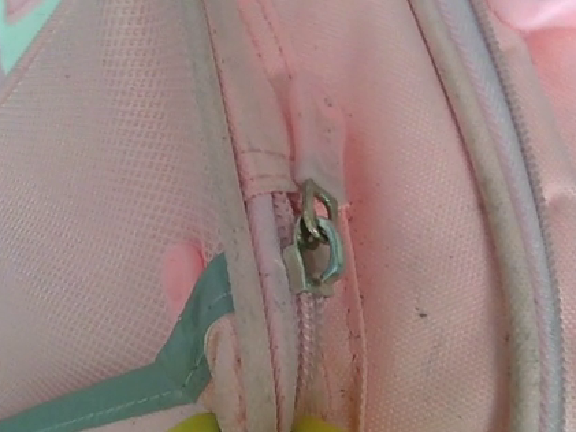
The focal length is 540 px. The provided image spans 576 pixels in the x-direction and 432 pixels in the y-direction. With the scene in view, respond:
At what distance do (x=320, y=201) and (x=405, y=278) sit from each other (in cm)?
2.4

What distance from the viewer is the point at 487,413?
0.10 meters

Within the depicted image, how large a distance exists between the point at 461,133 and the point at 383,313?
0.121ft

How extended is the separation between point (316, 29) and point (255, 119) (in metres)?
0.04

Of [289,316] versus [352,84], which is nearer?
[289,316]

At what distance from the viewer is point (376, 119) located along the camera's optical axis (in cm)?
10.8

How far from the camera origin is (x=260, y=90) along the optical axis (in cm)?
9.6

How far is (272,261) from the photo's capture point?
8.0 cm

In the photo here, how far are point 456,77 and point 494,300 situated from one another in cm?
4.2

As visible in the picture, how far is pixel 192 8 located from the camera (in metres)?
0.09

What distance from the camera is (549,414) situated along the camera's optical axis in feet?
0.30

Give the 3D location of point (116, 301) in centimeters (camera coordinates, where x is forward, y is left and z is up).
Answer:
(11.1, 3.6, -1.8)

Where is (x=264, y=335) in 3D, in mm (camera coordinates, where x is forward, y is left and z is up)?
(76, 3, -17)

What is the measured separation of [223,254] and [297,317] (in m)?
0.01

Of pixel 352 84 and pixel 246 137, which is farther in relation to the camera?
pixel 352 84

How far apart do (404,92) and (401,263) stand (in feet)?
0.11

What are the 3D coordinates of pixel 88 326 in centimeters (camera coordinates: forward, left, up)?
(11.8, 4.6, -2.5)

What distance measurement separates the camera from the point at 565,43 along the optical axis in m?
0.12

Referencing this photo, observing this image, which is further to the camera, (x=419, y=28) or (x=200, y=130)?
(x=419, y=28)

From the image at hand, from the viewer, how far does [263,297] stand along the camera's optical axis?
0.08 meters

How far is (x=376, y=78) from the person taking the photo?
0.11 m
